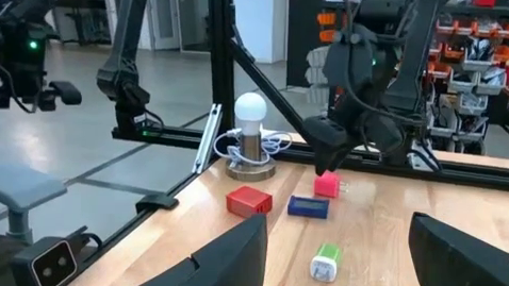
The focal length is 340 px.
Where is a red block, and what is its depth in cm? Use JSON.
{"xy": [249, 202], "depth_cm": 51.1}
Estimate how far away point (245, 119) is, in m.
0.610
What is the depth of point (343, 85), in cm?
42.1
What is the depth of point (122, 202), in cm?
215.5
